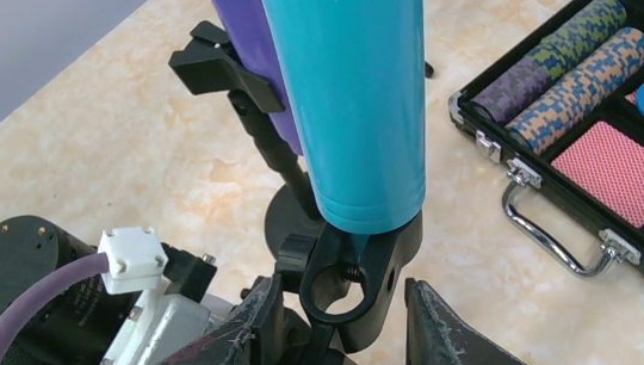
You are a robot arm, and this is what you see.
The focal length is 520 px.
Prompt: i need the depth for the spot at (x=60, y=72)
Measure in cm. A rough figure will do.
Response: 79 centimeters.

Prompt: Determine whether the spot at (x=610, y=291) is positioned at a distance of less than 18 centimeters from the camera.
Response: Nope.

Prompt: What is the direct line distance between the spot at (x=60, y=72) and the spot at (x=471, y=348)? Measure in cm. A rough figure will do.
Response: 83 centimeters.

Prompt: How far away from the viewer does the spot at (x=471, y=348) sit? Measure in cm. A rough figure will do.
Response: 9 centimeters.

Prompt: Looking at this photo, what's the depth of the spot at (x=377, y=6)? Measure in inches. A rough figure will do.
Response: 4 inches.

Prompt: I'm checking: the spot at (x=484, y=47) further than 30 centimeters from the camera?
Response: Yep.

